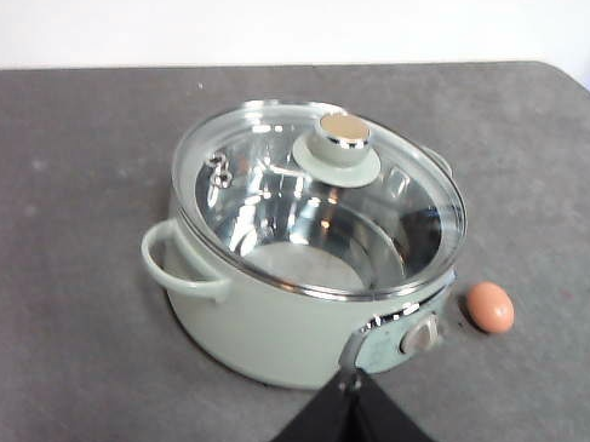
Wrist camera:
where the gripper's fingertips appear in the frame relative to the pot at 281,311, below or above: below
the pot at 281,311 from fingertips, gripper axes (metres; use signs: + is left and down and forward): [+0.046, +0.081, +0.223]
